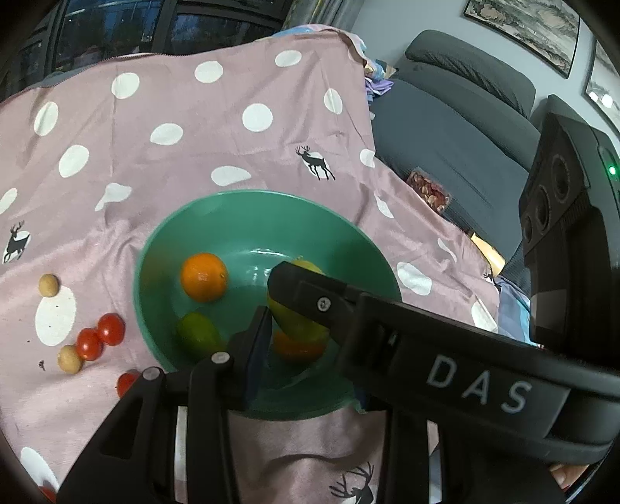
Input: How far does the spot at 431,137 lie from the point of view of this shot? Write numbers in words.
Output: five hundred seventy-two millimetres
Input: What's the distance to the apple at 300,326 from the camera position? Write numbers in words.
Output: one hundred twelve millimetres
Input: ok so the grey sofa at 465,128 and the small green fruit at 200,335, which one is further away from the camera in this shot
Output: the grey sofa
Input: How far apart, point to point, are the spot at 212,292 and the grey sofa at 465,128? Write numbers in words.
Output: eight hundred fifteen millimetres
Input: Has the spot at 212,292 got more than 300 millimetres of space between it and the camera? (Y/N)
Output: N
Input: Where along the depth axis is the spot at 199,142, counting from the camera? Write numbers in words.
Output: three hundred ninety millimetres
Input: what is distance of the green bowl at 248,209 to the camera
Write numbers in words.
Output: two hundred thirty-five millimetres
